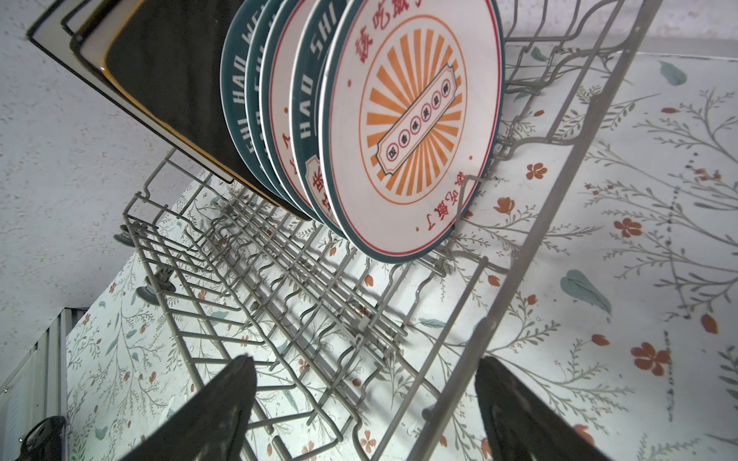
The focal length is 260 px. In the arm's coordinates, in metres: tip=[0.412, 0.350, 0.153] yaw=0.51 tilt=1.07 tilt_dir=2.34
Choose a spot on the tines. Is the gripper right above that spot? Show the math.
Tines: pixel (308, 285)
Where the gripper would land: (436, 380)
Error right in the picture ~ -0.124 m
Error up in the picture ~ 0.087 m
Picture right, in the arm's axes = (cos(yaw), sin(yaw)) = (cos(0.51), sin(0.51)) = (0.873, 0.488)
Picture up, in the arm's axes = (-sin(yaw), cos(yaw)) = (-0.488, 0.873)
Move = error right * picture right + error up * picture up = -0.124 * (0.873, 0.488) + 0.087 * (-0.488, 0.873) = (-0.151, 0.015) m
New position = tip + move = (0.412, 0.350) + (-0.151, 0.015) = (0.261, 0.365) m
Distance to move = sqrt((-0.151)**2 + 0.015**2) = 0.152 m
Lined up (within 0.02 m)? 0.152 >= 0.02, so no
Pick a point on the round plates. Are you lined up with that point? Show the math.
Round plates: pixel (411, 131)
Where the gripper would land: (436, 380)
Error right in the picture ~ 0.026 m (measured parallel to the ground, though from here the point appears left of the landing spot)
Error up in the picture ~ 0.136 m
Picture right, in the arm's axes = (cos(yaw), sin(yaw)) = (cos(0.51), sin(0.51)) = (0.873, 0.488)
Picture up, in the arm's axes = (-sin(yaw), cos(yaw)) = (-0.488, 0.873)
Move = error right * picture right + error up * picture up = 0.026 * (0.873, 0.488) + 0.136 * (-0.488, 0.873) = (-0.044, 0.131) m
New position = tip + move = (0.412, 0.350) + (-0.044, 0.131) = (0.368, 0.481) m
Distance to move = sqrt((-0.044)**2 + 0.131**2) = 0.138 m
Lined up (within 0.02 m)? 0.138 >= 0.02, so no
